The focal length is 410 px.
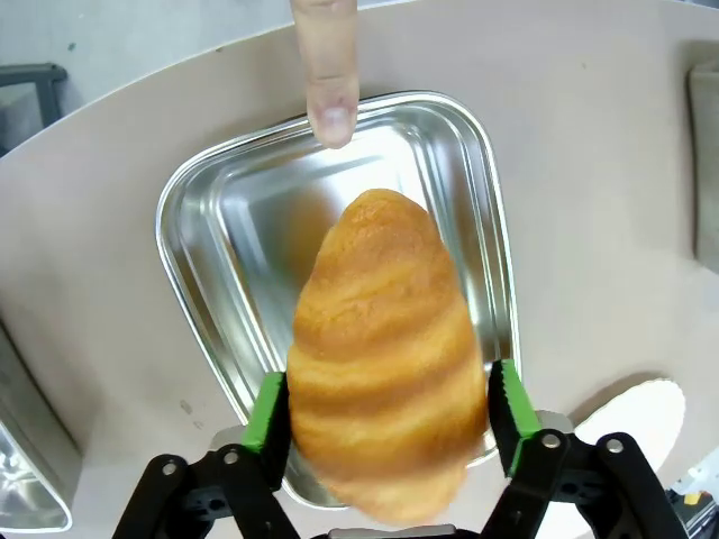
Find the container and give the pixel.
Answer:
(197, 219)

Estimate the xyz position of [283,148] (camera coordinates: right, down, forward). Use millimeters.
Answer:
(-34, -56, 174)

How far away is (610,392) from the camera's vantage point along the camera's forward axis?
285mm

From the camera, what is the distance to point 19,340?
183 mm

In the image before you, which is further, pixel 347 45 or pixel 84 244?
pixel 84 244

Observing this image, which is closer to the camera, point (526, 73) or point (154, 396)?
point (526, 73)

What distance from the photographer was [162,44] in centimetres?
85.2

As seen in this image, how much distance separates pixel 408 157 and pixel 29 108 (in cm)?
101.6

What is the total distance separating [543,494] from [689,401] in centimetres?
42.2

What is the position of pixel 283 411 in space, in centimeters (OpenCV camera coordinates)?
(-2.5, 4.4, 12.7)

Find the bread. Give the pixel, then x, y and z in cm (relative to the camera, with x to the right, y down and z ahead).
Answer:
[382,349], at (0.6, 2.1, 11.3)

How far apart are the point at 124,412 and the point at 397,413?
19.0 cm

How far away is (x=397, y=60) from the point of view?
17.4cm

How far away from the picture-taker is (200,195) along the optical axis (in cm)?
16.4

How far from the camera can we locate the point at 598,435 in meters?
0.286

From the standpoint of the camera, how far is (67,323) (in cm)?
18.7

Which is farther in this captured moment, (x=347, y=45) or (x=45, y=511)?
(x=45, y=511)

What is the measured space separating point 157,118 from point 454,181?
0.139 meters

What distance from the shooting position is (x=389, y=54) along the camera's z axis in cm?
17.2
